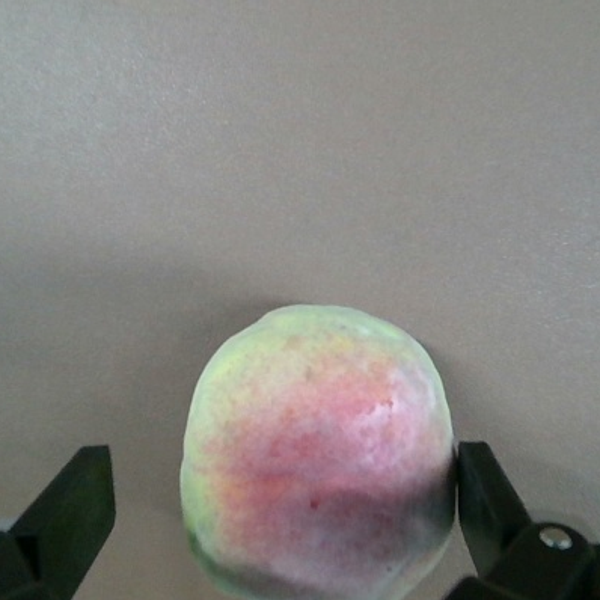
How far apart sideways are the gripper tips and the dull pink-and-green fruit, and in what direction?
0.9 cm right
Estimate the distance between the camera and the dull pink-and-green fruit.
13.3 cm
